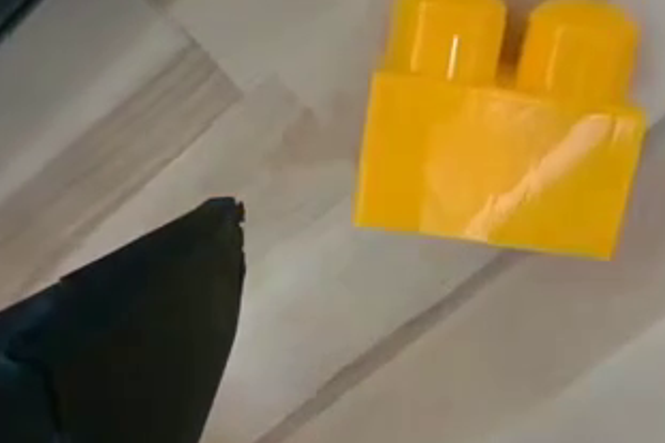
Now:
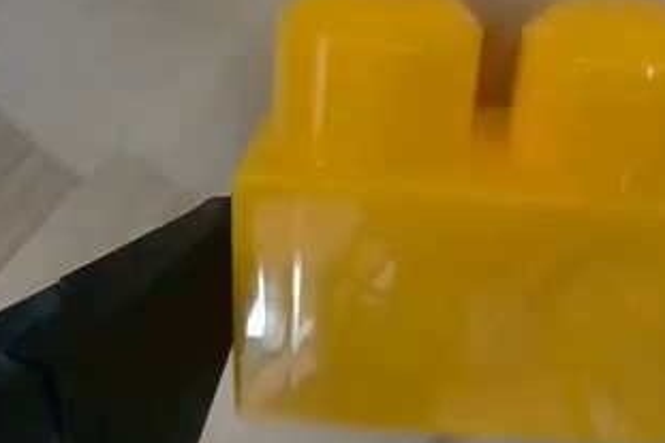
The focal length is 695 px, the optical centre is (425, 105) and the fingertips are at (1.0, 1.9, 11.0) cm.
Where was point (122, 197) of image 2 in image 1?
[266, 111]
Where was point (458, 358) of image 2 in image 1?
[484, 193]
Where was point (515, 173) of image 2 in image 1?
[520, 89]
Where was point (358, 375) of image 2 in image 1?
[425, 201]
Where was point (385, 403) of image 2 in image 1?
[439, 219]
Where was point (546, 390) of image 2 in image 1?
[532, 217]
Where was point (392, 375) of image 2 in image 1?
[445, 202]
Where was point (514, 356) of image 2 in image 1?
[516, 194]
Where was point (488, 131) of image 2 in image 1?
[505, 73]
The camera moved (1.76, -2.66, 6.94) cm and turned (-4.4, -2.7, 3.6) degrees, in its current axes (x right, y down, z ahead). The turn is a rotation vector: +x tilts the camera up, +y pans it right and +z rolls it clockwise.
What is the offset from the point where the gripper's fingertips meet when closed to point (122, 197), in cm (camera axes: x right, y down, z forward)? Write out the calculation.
In image 1: (266, 111)
Lens distortion: small
Corrected for the turn = (266, 111) rotated by (4.4, 2.7, -3.6) degrees = (299, 67)
Disparity in x = 299 - 122 = 177 px
Pixels from centre = 299 - 425 = -126 px
Depth = (focal length × move right - pixels from centre × move ahead) / disparity = (695 × 1.76 - (-126) × 6.94) / 177 = (1223.2 - (-874.44)) / 177 = 2097.64 / 177 = 11.9 cm
Right of the camera = (x - centre x) × depth / focal length = (122 - 425) × 11.9 / 695 = -5.2 cm
Down from the camera = (y - centre y) × depth / focal length = (197 - 105) × 11.9 / 695 = 1.6 cm
Offset = (right, down, depth) - fingertips = (-5.2, 1.6, 11.9) - (1.0, 1.9, 11.0) = (-6.2, -0.3, 0.9) cm
Between the fingers? no
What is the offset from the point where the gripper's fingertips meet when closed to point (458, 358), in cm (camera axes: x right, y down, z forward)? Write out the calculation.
In image 1: (484, 193)
Lens distortion: small
Corrected for the turn = (484, 193) rotated by (4.4, 2.7, -3.6) degrees = (520, 135)
Disparity in y = 135 - 358 = -223 px
Pixels from centre = 135 - 105 = 30 px
Depth = (focal length × move down - pixels from centre × move ahead) / disparity = (695 × (-2.66) - 30 × 6.94) / (-223) = (-1848.7 - 208.2) / (-223) = -2056.9 / (-223) = 9.2 cm
Right of the camera = (x - centre x) × depth / focal length = (458 - 425) × 9.2 / 695 = 0.4 cm
Down from the camera = (y - centre y) × depth / focal length = (358 - 105) × 9.2 / 695 = 3.3 cm
Offset = (right, down, depth) - fingertips = (0.4, 3.3, 9.2) - (1.0, 1.9, 11.0) = (-0.6, 1.4, -1.8) cm
Between the fingers? yes
